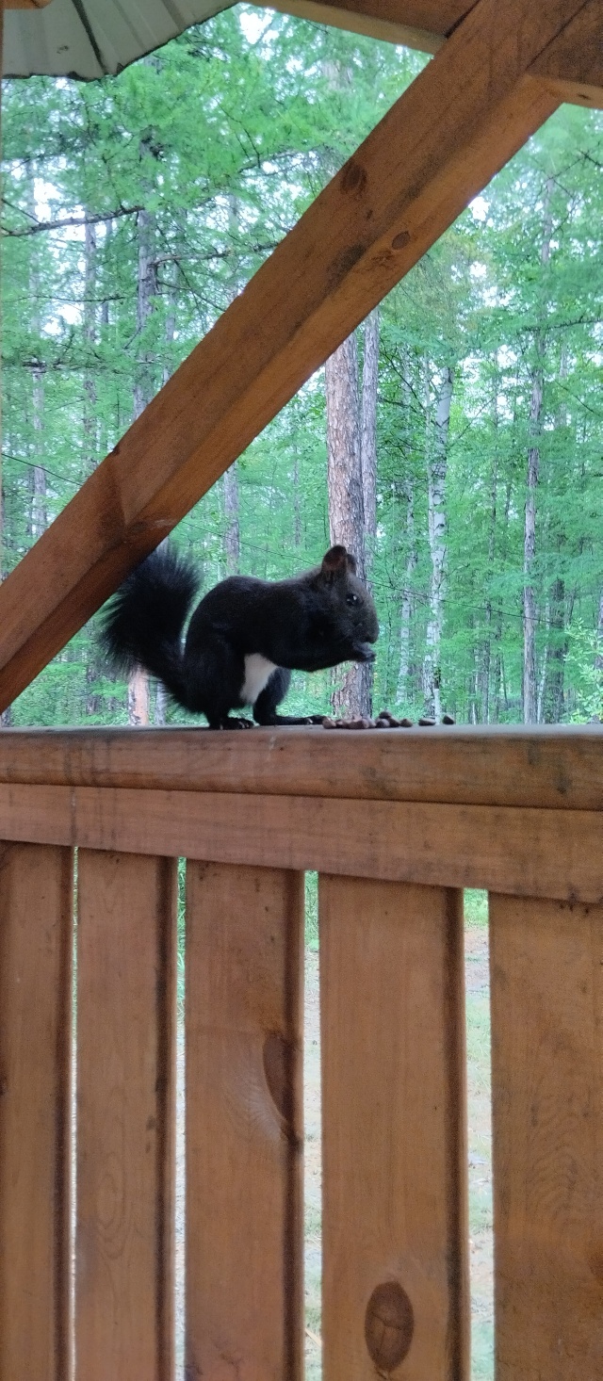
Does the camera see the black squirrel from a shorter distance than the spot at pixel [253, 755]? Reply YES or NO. NO
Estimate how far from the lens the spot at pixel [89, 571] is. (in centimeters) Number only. 86.2
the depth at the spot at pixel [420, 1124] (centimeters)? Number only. 68.4
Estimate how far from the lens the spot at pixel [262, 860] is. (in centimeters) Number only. 74.4
